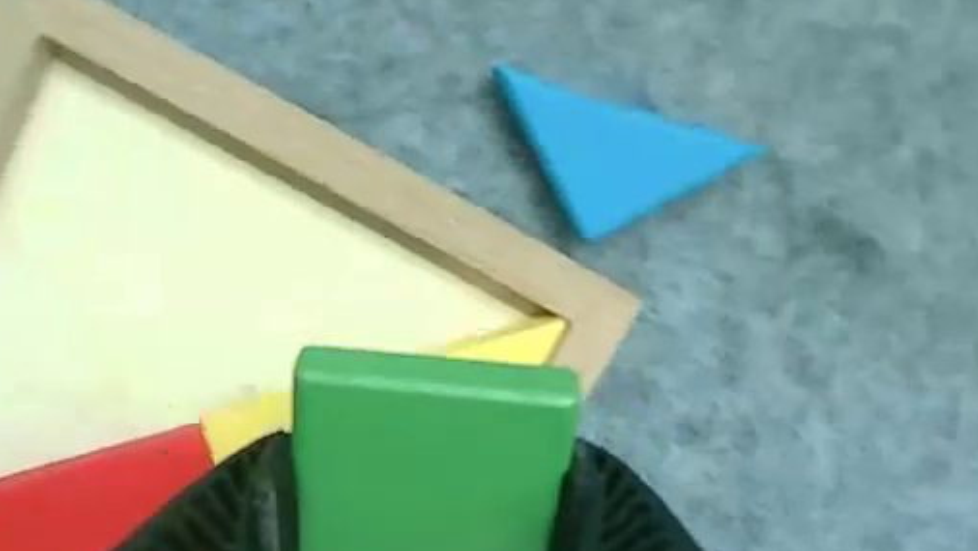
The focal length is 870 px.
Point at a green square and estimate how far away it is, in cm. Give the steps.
Position in the image: (430, 459)
Edges: (295, 467), (557, 490)
Span in the image = sqrt((557 - 295)**2 + (490 - 467)**2) = 263 px
True span ~ 3.5 cm
Depth = focal length * true span / span in the image = 870 * 3.5 / 263 = 11.6 cm
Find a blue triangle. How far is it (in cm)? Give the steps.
Position in the image: (613, 163)
Edges: (586, 238), (627, 109)
Span in the image = sqrt((627 - 586)**2 + (238 - 109)**2) = 135 px
True span ~ 2.2 cm
Depth = focal length * true span / span in the image = 870 * 2.2 / 135 = 14.2 cm
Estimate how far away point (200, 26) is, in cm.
15.1
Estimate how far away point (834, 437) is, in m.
0.164
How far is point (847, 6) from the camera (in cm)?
15.1
